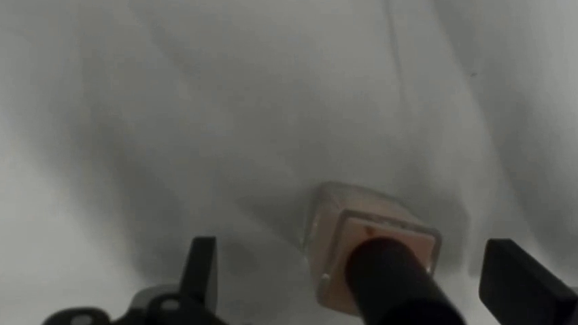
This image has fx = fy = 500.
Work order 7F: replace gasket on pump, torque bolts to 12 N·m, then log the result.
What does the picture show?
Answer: It shows a robot gripper's view of a boxy, clear-edged peach container with a black top on a creased, light-coloured surface.
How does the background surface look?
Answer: Pale grey with soft creases
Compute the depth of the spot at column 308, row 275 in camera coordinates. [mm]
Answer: 172
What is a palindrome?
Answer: A palindrome is a word or phrase that reads the same forwards and backwards, such as "level".
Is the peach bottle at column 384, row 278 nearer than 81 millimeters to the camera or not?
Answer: no
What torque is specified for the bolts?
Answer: The bolts should be torqued to 12 N·m.
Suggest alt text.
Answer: A small square peach bottle with a dark cylindrical top sits between black gripper fingers over a pale surface.
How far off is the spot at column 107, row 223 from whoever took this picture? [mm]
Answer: 166
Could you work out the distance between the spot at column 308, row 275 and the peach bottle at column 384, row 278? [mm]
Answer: 62
